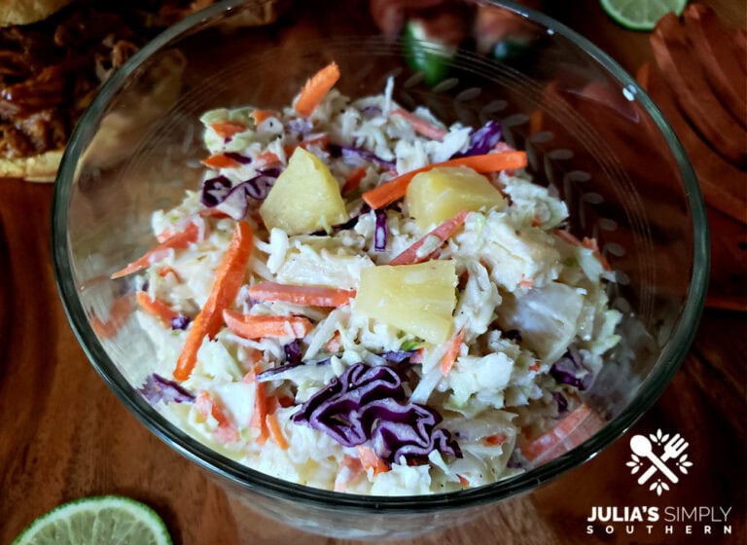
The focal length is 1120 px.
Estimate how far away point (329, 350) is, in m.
0.324
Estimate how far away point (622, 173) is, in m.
0.380
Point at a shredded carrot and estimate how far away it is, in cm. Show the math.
Position in the image: (470, 161)
Endpoints: (363, 198), (524, 153)
Span in the image = sqrt((524 - 363)^2 + (198 - 153)^2) = 167 px
Real span: about 5.3 cm
Depth = focal length * real span / span in the image = 1120 * 5.3 / 167 = 35.5 cm
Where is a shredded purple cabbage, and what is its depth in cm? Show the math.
Position in the image: (376, 416)
Endpoints: (314, 394), (458, 445)
Span in the image = sqrt((458 - 314)^2 + (445 - 394)^2) = 153 px
Real span: about 4.2 cm
Depth = focal length * real span / span in the image = 1120 * 4.2 / 153 = 30.7 cm
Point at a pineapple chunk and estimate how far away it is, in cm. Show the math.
Position in the image: (410, 298)
Endpoints: (358, 288), (454, 305)
Span in the image = sqrt((454 - 358)^2 + (305 - 288)^2) = 97 px
Real span: about 2.7 cm
Depth = focal length * real span / span in the image = 1120 * 2.7 / 97 = 31.2 cm
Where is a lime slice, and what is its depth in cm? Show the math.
Position in the image: (96, 525)
Endpoints: (11, 544), (162, 521)
Span in the image = sqrt((162 - 11)^2 + (544 - 521)^2) = 153 px
Real span: about 4.8 cm
Depth = focal length * real span / span in the image = 1120 * 4.8 / 153 = 35.1 cm
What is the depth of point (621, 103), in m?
0.372
